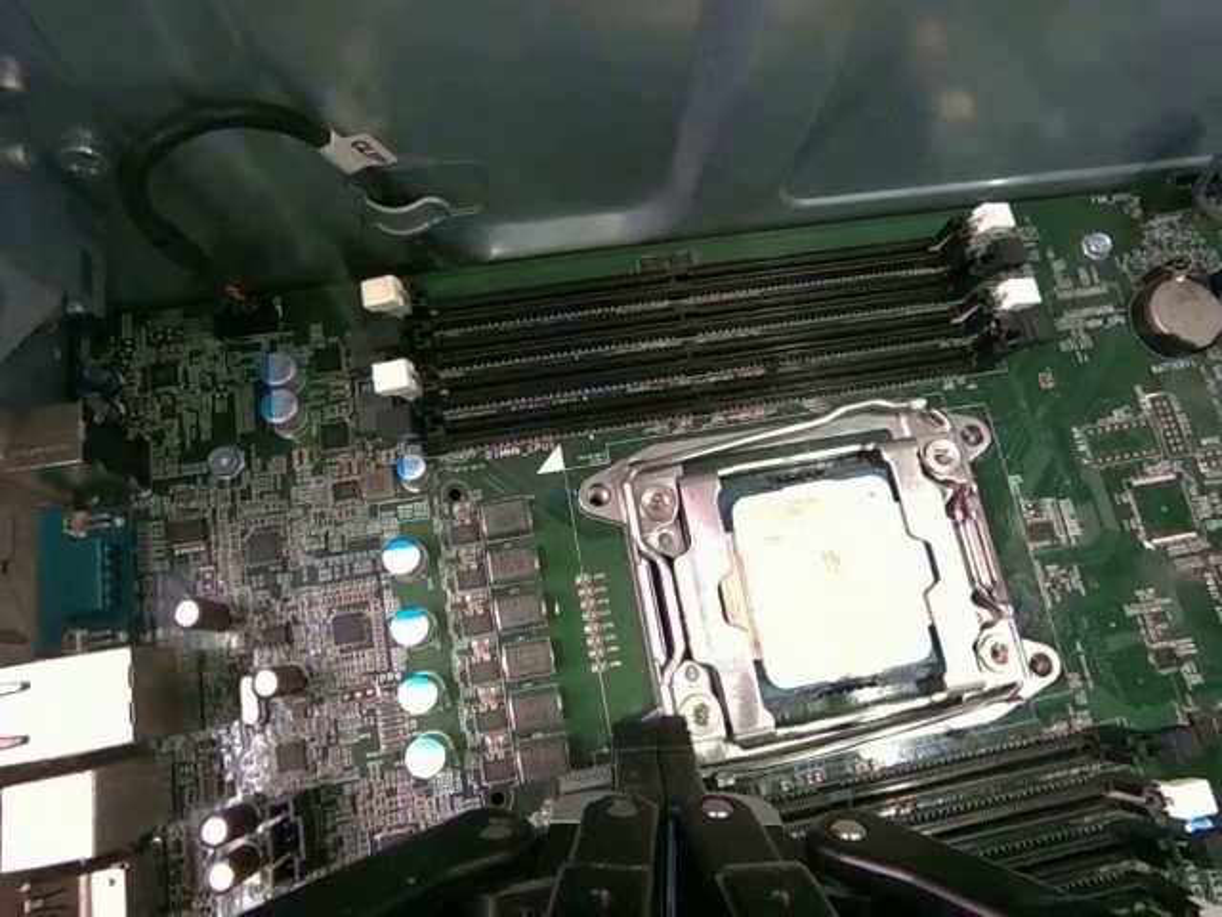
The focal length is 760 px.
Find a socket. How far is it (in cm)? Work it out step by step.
Position in the image: (825, 566)
Edge pixels: (644, 618), (994, 548)
Apparent size = √((994 - 644)² + (618 - 548)²) = 357 px
Real size ≈ 8.3 cm
Depth = focal length · real size / apparent size = 760 · 8.3 / 357 = 17.7 cm
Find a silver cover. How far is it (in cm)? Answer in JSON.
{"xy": [711, 575], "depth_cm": 16.7}
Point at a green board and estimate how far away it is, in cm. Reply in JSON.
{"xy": [1070, 497], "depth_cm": 18.6}
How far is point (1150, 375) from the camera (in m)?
0.20
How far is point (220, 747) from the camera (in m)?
0.16
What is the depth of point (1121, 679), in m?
0.18
